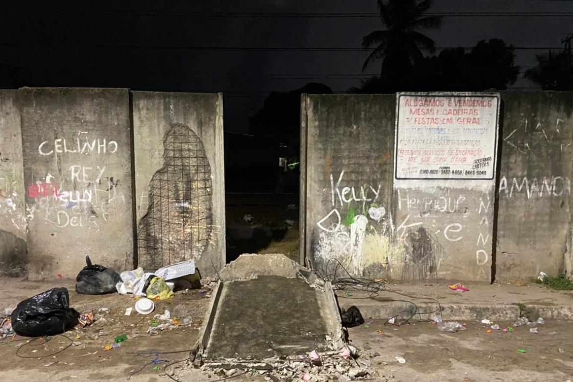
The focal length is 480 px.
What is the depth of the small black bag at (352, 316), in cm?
608.2
